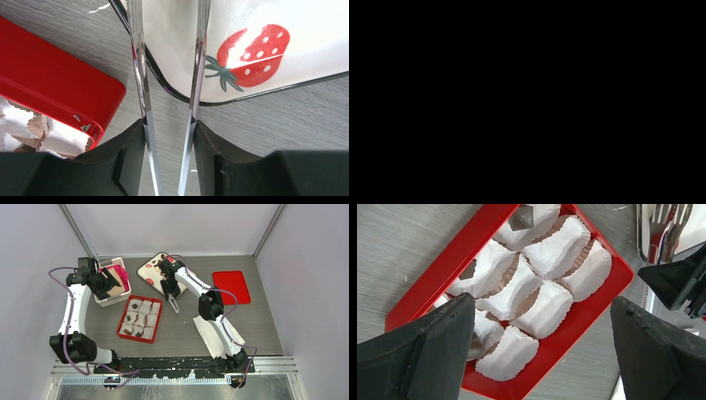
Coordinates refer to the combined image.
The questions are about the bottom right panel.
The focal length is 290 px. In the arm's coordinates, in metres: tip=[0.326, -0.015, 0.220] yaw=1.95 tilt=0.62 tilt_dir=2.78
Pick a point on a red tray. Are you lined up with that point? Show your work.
Red tray: pixel (454, 251)
Spot straight below the gripper: (462, 210)
Offset right in the picture: about -0.018 m
Offset up in the picture: about -0.037 m
Picture right, in the arm's axes = (cos(yaw), sin(yaw)) = (cos(1.95), sin(1.95)) = (-0.370, 0.929)
Picture up, in the arm's axes = (-sin(yaw), cos(yaw)) = (-0.929, -0.370)
Move = offset right * picture right + offset up * picture up = -0.018 * (-0.370, 0.929) + (-0.037) * (-0.929, -0.370) = (0.041, -0.003) m
New position = tip + move = (0.326, -0.015) + (0.041, -0.003) = (0.367, -0.018) m
Distance to move = sqrt(0.041^2 + (-0.003)^2) = 0.041 m
Lined up (within 0.02 m)? 0.041 >= 0.02, so no
